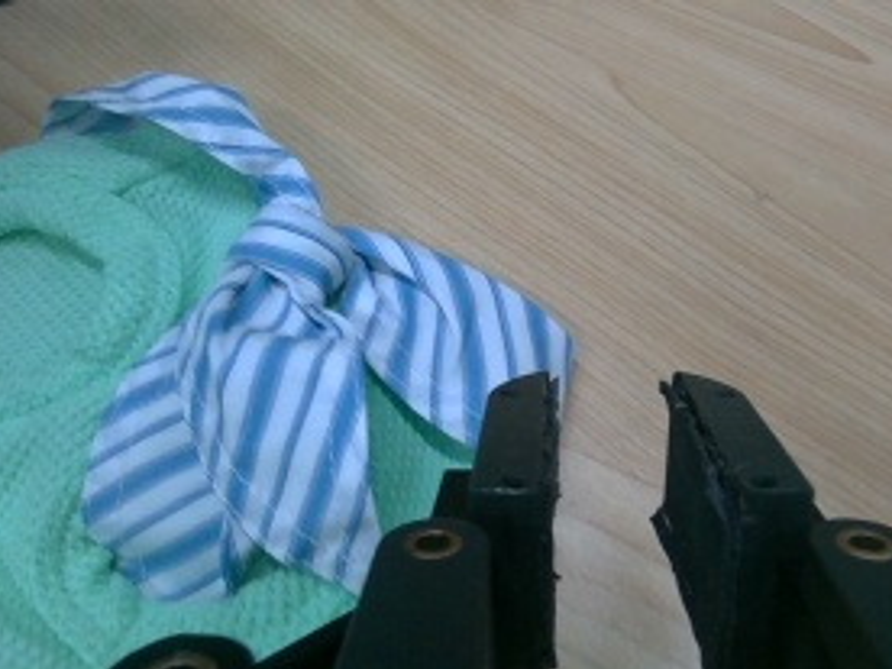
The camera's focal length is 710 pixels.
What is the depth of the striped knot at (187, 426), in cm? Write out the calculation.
Physical span ≈ 7.7 cm
Opposite edges: (105, 545), (328, 224)
Span in pixels = √((328 − 105)² + (545 − 224)²) = 391 px
Distance from the camera = focal length × physical span / span in pixels = 710 × 7.7 / 391 = 14.0 cm
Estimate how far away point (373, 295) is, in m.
0.152
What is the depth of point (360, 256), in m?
0.157
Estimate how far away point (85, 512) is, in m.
0.134
